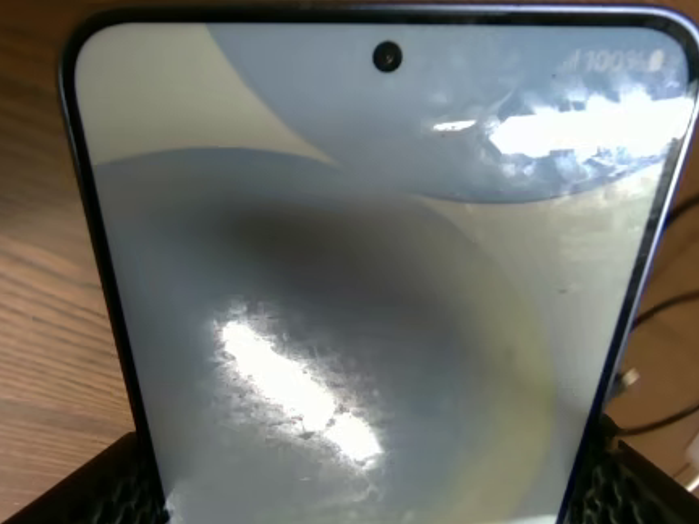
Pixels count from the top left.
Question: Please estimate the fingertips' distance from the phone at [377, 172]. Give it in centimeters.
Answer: Something like 5.5 cm.

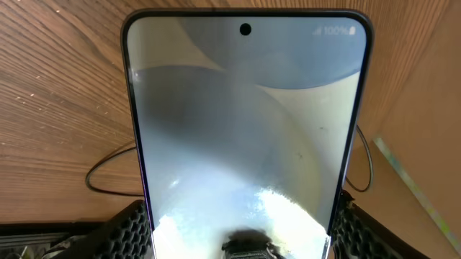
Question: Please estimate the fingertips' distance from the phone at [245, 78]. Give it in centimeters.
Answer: Something like 5.6 cm.

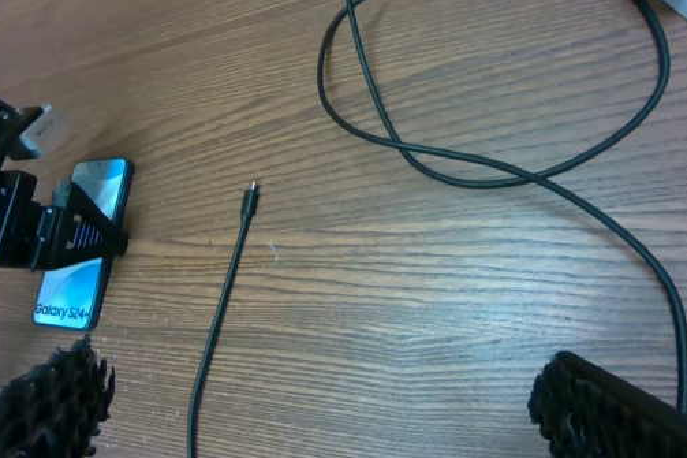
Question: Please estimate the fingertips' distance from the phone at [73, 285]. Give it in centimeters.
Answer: Something like 37.3 cm.

